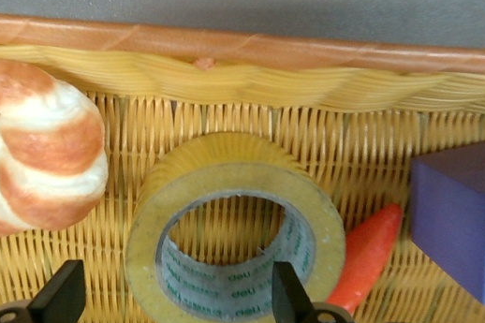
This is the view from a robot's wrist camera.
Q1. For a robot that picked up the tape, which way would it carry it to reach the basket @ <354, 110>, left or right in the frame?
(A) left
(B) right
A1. B

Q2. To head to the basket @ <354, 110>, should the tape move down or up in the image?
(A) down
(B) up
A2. B

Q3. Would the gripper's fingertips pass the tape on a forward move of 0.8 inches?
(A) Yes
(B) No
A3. B

